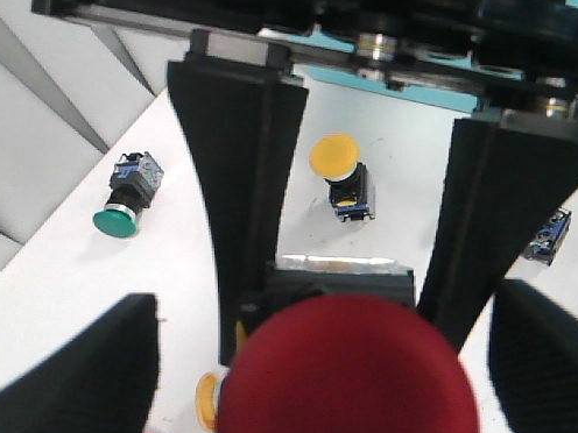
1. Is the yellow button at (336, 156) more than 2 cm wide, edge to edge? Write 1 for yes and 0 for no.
1
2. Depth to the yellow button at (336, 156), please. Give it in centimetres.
Close to 41 cm.
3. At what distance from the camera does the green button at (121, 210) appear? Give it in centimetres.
Around 49 cm.
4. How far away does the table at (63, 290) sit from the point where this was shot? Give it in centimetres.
It's about 50 cm away.
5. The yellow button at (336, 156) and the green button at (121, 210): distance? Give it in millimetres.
I'd say 208 mm.
